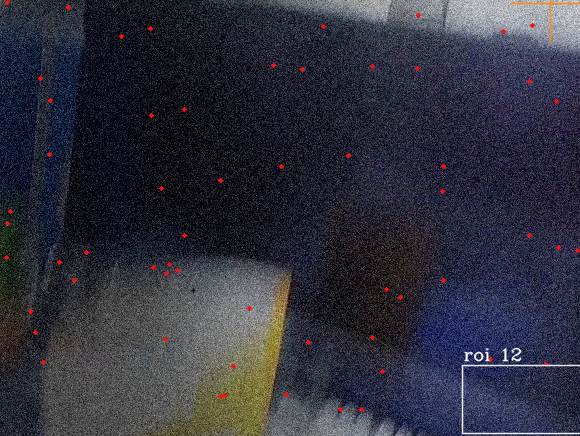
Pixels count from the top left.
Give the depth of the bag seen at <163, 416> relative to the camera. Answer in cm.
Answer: Around 43.2 centimetres.
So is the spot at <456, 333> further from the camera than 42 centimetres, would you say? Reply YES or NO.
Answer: YES.
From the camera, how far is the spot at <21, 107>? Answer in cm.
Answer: Around 96.8 centimetres.
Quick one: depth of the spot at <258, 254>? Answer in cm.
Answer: Around 68.2 centimetres.
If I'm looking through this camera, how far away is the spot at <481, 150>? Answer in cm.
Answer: Around 56.5 centimetres.
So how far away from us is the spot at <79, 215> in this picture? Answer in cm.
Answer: Around 78.2 centimetres.
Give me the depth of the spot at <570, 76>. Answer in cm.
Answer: Around 52.9 centimetres.
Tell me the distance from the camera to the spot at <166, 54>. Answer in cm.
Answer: Around 67.9 centimetres.
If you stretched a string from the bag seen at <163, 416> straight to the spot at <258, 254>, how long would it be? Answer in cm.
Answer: Around 27.1 centimetres.
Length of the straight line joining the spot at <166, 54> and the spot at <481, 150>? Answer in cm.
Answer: Around 32.8 centimetres.
